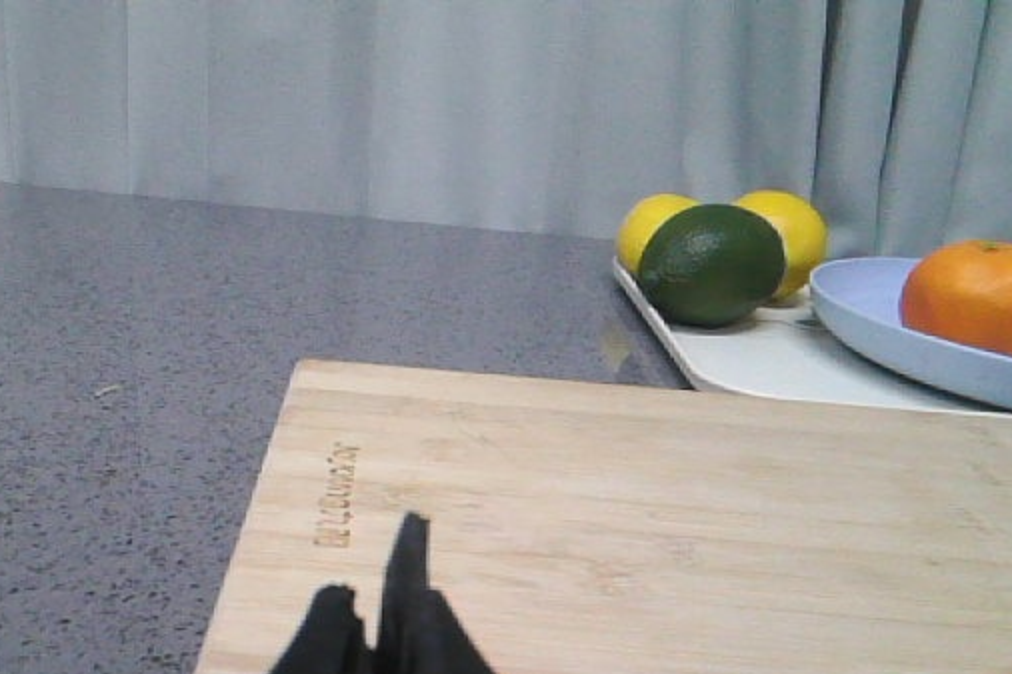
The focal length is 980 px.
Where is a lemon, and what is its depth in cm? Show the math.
Pixel: (625, 245)
Opposite edges: (618, 256), (674, 194)
Span in pixels = sqrt((674 - 618)^2 + (256 - 194)^2) = 84 px
Real span ≈ 5.5 cm
Distance from the camera = focal length * real span / span in pixels = 980 * 5.5 / 84 = 64.2 cm
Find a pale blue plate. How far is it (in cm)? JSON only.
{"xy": [853, 315], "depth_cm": 48.9}
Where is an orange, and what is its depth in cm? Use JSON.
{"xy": [969, 291], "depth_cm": 48.5}
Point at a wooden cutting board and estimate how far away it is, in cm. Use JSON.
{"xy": [755, 605], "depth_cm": 26.5}
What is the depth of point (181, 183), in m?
0.764
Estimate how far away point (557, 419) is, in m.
0.375
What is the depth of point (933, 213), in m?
0.755
